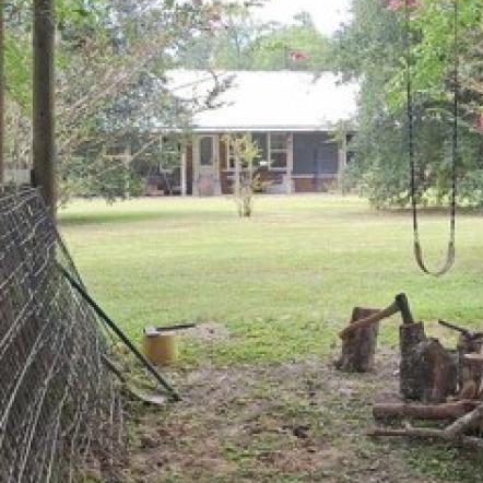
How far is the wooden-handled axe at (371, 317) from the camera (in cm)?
559.4
